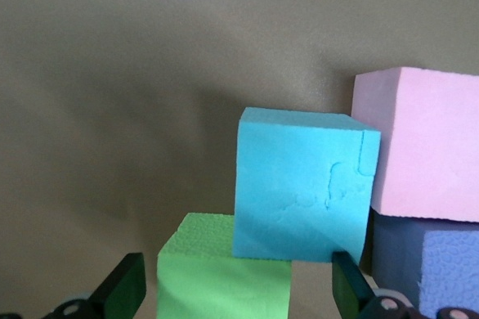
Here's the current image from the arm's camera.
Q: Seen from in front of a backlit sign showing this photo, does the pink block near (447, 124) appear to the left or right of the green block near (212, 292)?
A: Right.
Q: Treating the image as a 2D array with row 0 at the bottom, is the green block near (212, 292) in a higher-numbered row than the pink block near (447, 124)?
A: No.
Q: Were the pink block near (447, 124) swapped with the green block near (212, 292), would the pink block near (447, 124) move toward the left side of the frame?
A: Yes.
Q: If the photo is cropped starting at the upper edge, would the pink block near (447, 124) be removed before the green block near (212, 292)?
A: Yes.
